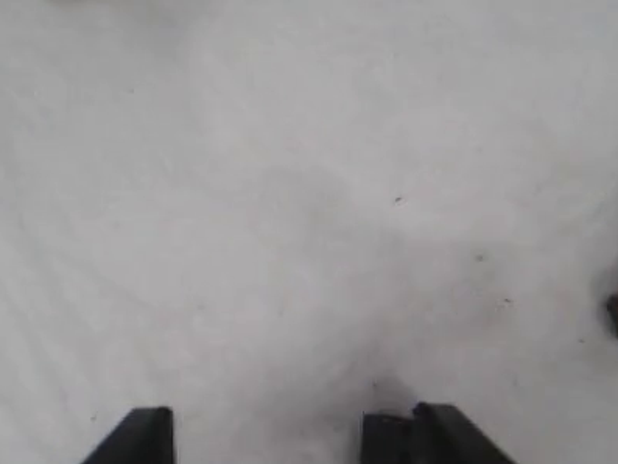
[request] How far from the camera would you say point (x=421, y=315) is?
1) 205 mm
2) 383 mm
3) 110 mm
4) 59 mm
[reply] 1
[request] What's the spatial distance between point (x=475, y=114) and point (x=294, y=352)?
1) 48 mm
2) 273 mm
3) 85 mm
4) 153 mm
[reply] 3
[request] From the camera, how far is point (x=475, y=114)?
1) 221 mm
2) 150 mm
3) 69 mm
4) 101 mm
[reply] 1
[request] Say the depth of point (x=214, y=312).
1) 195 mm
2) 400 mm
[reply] 1
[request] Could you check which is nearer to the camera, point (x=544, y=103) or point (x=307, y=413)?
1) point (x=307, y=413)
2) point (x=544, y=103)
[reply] 1
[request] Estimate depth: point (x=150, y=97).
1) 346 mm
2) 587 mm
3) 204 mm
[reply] 3
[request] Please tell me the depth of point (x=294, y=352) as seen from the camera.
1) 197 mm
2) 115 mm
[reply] 1
